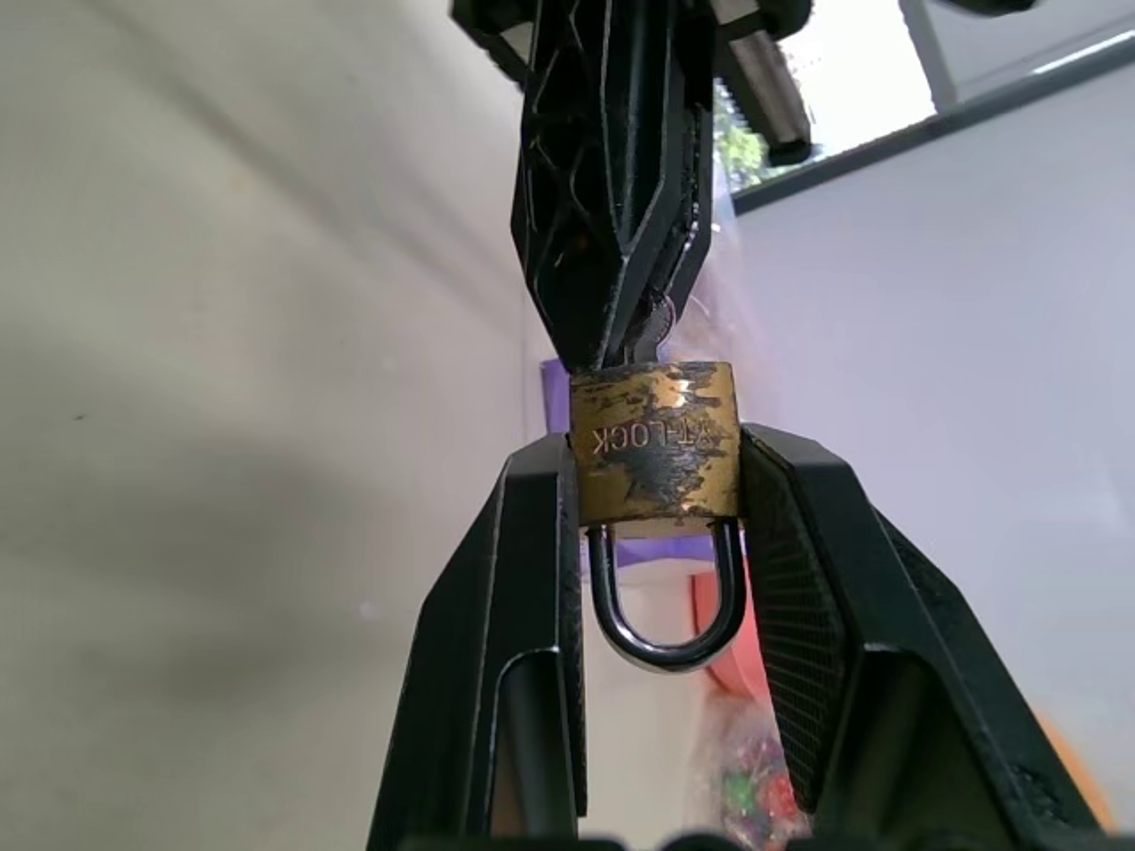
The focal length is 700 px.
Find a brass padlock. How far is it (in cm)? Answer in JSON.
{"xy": [657, 429], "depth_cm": 9.5}
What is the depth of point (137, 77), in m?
0.197
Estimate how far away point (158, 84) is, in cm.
20.3
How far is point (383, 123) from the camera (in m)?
0.308
